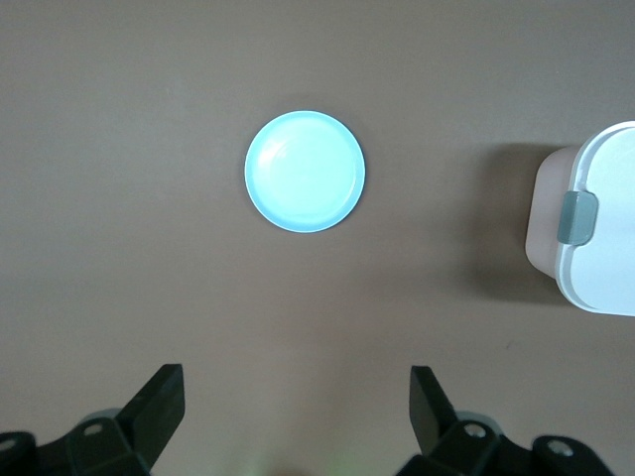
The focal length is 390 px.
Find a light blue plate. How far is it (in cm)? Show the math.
Pixel: (305, 171)
Edge pixels: (244, 171), (365, 171)
Span in pixels = 365 - 244 = 121 px
Real span ≈ 18.7 cm
Depth = focal length * real span / span in pixels = 390 * 18.7 / 121 = 60.3 cm
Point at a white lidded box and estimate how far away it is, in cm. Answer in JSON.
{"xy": [600, 228], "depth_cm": 46.6}
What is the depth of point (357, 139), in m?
0.602
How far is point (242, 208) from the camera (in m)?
0.621
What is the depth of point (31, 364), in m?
0.670
